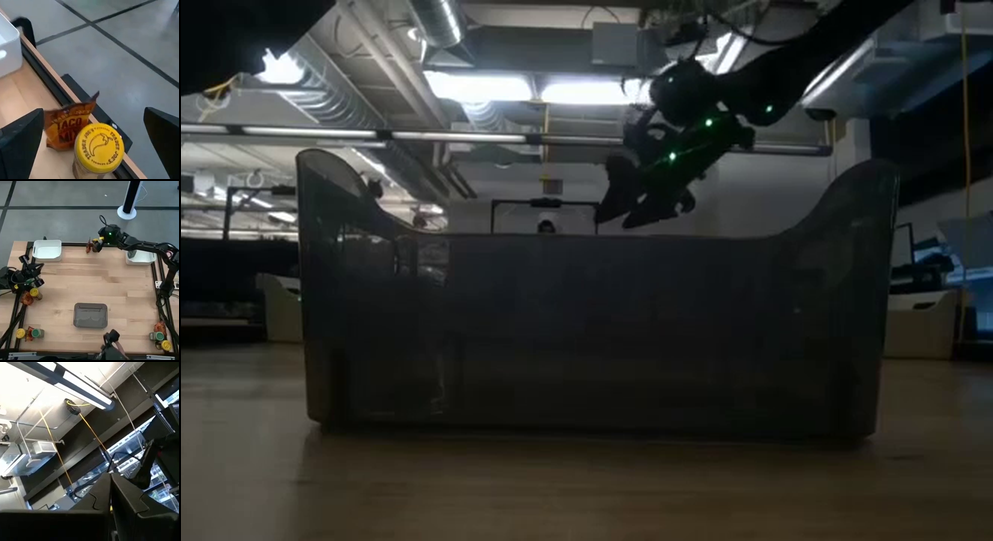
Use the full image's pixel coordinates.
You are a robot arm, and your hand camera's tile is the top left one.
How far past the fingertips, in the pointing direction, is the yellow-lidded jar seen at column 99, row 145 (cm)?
3.2cm
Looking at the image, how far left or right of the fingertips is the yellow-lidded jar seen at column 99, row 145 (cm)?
Right: 1.2cm
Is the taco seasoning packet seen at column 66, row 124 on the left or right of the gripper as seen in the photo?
Left
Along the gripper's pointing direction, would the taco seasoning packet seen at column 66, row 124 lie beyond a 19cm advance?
No
